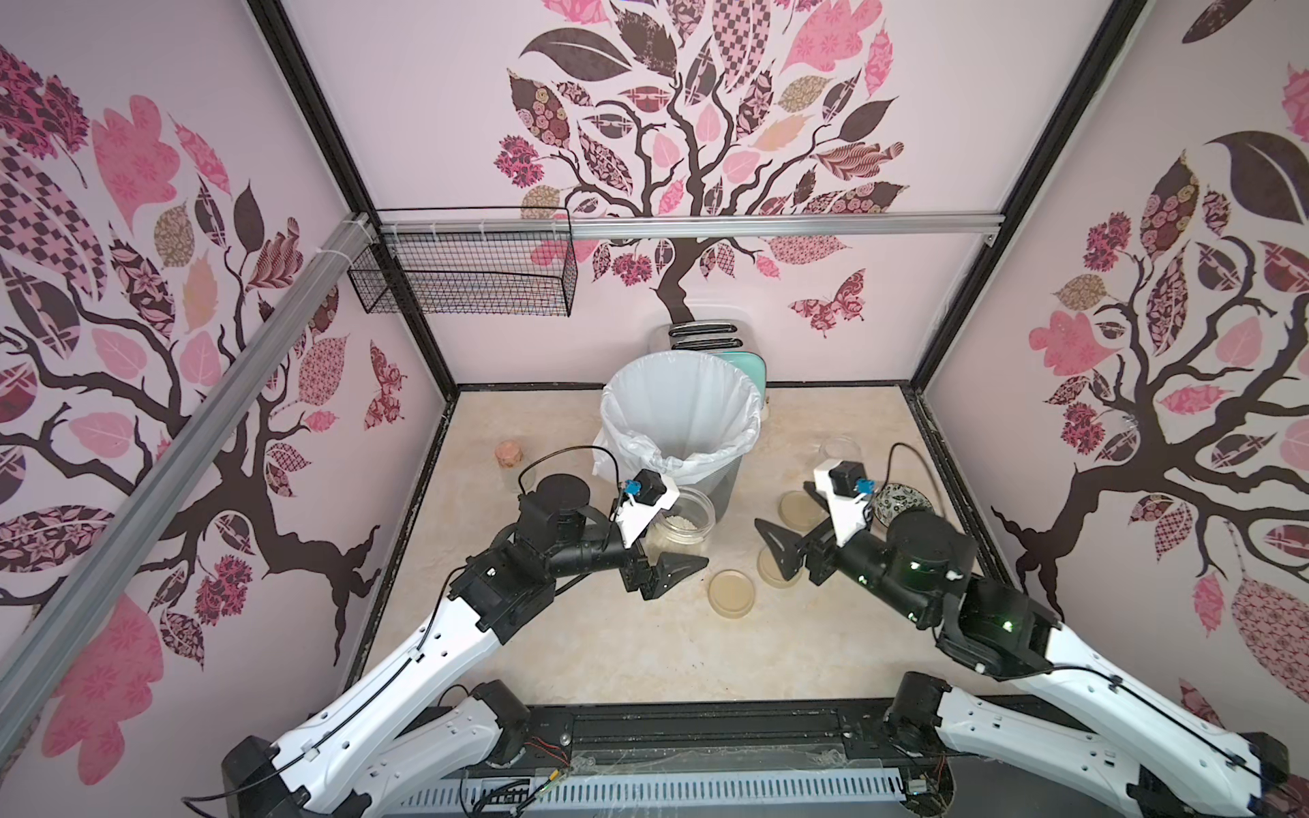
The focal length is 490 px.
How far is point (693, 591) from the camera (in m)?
0.908
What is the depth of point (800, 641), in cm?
85.5
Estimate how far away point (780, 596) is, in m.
0.899
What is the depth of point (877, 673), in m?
0.821
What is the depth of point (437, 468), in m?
1.074
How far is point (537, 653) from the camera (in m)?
0.848
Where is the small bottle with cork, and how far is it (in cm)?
(508, 452), 96.7 cm
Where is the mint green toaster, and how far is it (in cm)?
(734, 341), 107.5 cm
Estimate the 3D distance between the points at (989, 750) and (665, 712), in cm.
44.1
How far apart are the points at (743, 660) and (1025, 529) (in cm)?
59.6
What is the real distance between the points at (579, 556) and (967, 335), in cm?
101.9
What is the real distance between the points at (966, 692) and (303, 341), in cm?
108.0
